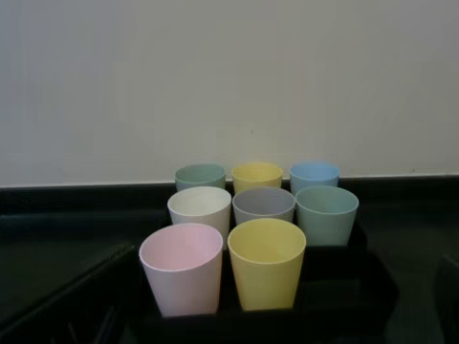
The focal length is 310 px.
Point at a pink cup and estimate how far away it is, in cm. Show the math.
Location: (180, 251)
Edges: (181, 224), (181, 314)
Size in the image = 314 - 224 = 90 px
Actual size ~ 8.8 cm
Distance from the camera = focal length * actual size / size in the image = 310 * 8.8 / 90 = 30.3 cm
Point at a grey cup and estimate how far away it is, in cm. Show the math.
Location: (263, 202)
Edges: (233, 206), (295, 204)
Size in the image = sqrt((295 - 233)**2 + (206 - 204)**2) = 62 px
Actual size ~ 7.7 cm
Distance from the camera = focal length * actual size / size in the image = 310 * 7.7 / 62 = 38.5 cm
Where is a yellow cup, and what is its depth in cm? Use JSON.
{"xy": [268, 242], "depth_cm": 34.0}
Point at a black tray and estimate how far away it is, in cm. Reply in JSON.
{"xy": [348, 291], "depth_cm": 35.6}
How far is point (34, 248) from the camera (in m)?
0.435
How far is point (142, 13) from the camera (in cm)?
44.4
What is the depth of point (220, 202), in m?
0.408
